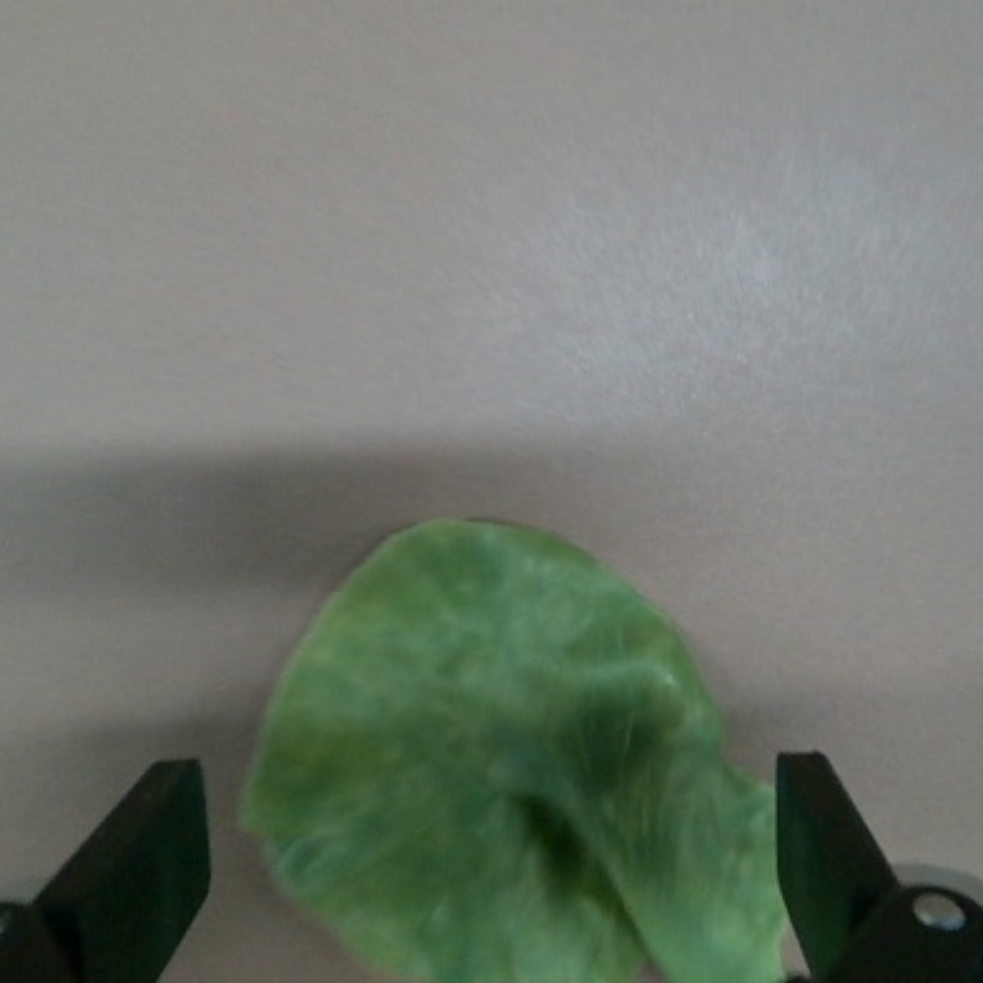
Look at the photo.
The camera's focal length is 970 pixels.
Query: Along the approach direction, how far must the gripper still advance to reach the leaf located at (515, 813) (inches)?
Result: about 1.9in
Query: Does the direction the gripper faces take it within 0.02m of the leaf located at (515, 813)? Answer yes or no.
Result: no
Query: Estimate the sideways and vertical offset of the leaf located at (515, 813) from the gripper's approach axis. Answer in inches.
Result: right by 0.1in; down by 1.3in
